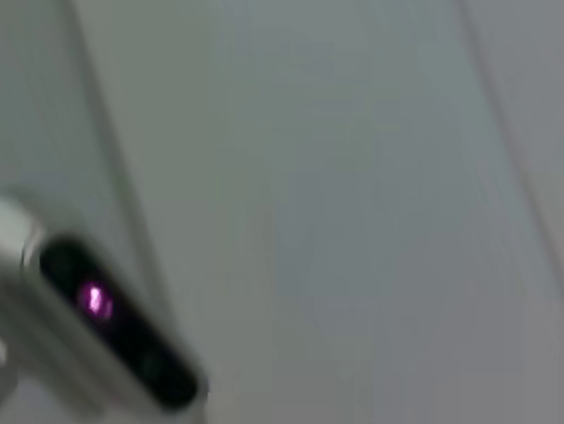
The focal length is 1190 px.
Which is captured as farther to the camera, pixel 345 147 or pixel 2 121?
pixel 2 121

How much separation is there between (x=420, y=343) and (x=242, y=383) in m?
0.405

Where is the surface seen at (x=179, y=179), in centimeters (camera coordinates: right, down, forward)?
(-10.5, -3.3, 122.4)

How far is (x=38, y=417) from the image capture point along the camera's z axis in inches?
56.32

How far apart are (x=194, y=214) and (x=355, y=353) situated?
33.6 cm

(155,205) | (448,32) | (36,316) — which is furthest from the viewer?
(155,205)

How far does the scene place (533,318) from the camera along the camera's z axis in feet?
2.283

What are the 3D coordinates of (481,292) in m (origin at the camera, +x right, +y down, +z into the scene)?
(0.120, 0.048, 0.732)

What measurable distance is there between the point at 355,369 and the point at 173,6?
37.9 cm

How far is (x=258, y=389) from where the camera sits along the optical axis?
115.2 centimetres

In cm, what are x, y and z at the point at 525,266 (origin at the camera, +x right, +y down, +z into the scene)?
(13.7, 3.0, 68.7)

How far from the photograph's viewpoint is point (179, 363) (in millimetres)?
409

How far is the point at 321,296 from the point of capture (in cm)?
93.5

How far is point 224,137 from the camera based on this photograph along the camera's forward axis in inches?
42.01

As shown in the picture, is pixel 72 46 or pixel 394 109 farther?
pixel 72 46

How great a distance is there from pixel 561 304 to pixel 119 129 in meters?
0.825

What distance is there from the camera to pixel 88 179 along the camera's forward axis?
4.797ft

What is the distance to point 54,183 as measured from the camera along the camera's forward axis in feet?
4.771

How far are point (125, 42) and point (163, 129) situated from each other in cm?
10.8

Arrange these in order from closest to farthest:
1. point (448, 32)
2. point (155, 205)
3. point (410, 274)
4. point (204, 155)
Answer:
1. point (448, 32)
2. point (410, 274)
3. point (204, 155)
4. point (155, 205)

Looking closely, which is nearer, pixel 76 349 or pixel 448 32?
pixel 76 349

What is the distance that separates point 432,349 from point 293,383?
270 millimetres

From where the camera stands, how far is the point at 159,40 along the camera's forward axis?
115.2cm
